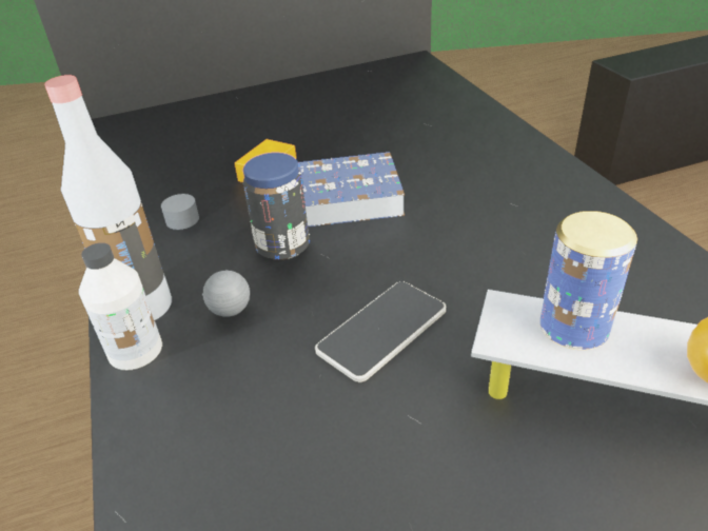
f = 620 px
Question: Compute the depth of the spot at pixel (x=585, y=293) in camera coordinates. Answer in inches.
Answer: 22.0

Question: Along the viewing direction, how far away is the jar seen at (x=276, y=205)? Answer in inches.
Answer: 30.9

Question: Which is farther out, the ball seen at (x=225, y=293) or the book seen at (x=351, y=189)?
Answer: book

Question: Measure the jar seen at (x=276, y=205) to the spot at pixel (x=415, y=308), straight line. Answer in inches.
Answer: 8.6

